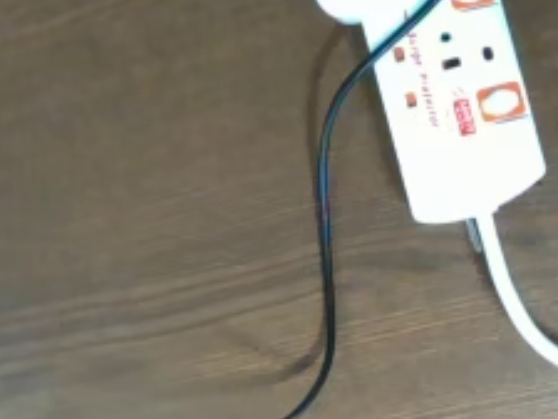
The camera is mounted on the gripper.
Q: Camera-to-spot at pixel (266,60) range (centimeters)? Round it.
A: 42
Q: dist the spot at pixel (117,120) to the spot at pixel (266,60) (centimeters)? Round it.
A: 9
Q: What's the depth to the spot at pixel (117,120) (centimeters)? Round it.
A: 43
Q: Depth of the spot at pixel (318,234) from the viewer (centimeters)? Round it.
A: 42
